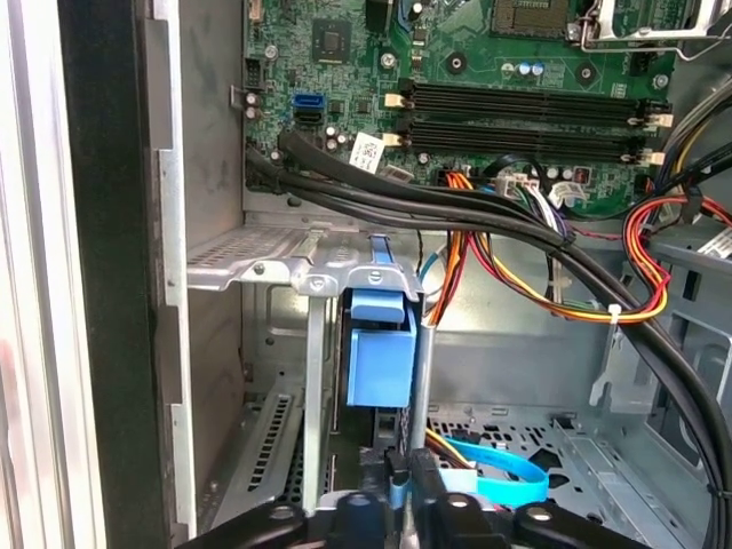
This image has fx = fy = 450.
[request] I'd like the distance from the camera to the disk at (378, 349). Use millimetres.
[reply] 147mm
[request] So how far is the spot at pixel (293, 259) from the disk at (378, 349), in millimetres?
[reply] 44mm
[request] If you stretched a string from the spot at pixel (296, 444) straight to the spot at pixel (516, 31), how long would it be, in millimetres?
[reply] 262mm
